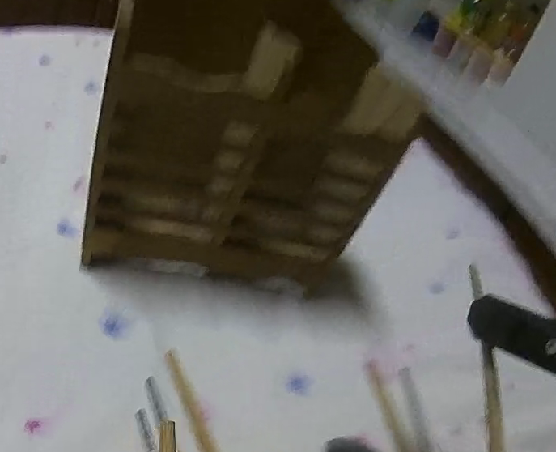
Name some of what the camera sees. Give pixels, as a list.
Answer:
- wooden caddy (242, 165)

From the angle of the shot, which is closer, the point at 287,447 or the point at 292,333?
the point at 287,447

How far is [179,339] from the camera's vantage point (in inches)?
8.61

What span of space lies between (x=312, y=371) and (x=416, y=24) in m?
1.25

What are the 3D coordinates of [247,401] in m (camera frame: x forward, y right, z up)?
(0.207, -0.012, -0.075)

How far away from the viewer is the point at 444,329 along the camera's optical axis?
305 mm

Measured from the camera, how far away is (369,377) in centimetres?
24.7

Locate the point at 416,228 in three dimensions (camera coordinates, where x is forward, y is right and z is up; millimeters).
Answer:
(386, 109, 2)

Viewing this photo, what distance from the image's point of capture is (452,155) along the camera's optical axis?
693 millimetres

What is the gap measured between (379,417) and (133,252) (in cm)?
14.5

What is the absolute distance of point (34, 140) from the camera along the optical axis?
11.72 inches

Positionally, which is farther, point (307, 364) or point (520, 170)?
point (520, 170)

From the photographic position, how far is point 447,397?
10.24 inches

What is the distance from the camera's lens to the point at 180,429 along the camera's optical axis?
183mm

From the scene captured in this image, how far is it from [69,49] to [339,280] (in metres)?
0.32

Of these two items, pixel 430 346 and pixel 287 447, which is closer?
pixel 287 447

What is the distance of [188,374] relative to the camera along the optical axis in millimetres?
206

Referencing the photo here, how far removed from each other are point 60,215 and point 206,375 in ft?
0.40
